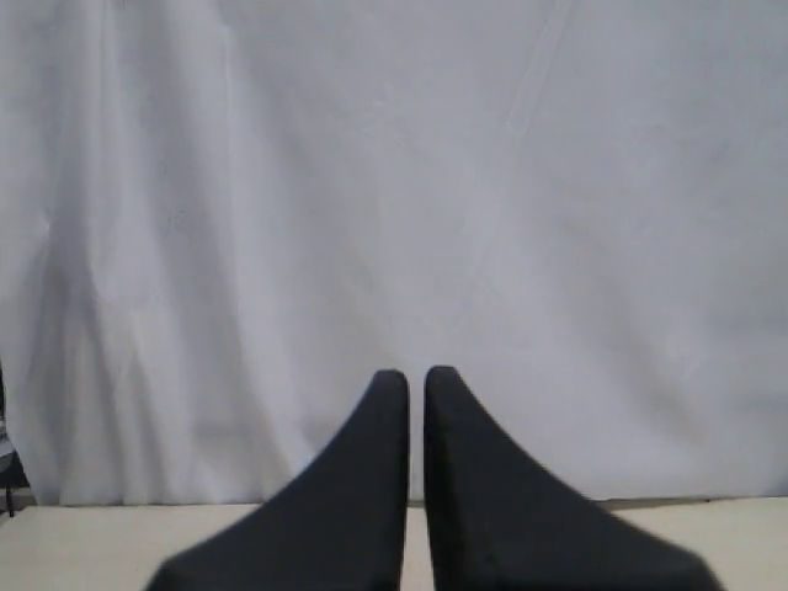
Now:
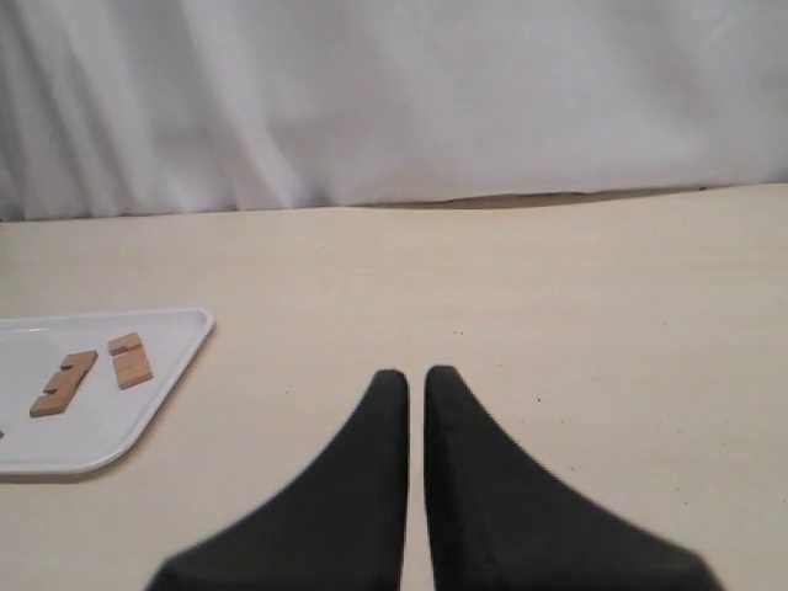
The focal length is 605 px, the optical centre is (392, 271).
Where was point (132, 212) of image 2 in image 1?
[163, 501]
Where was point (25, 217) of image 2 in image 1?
[59, 502]
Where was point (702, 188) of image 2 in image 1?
[707, 500]
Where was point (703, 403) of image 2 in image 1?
out of view
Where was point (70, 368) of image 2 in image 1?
out of view
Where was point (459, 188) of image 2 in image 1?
hidden
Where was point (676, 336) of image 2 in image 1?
out of view
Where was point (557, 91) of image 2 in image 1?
[561, 408]
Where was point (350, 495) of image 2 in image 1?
on the gripper
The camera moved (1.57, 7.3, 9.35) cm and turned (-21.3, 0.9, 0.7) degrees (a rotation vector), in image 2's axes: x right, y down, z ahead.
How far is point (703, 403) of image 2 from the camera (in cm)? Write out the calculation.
In image 1: out of view, so can't triangulate
Depth by eye: about 38.7 cm
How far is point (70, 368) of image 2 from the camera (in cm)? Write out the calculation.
In image 1: out of view, so can't triangulate
Depth by eye: about 52.0 cm
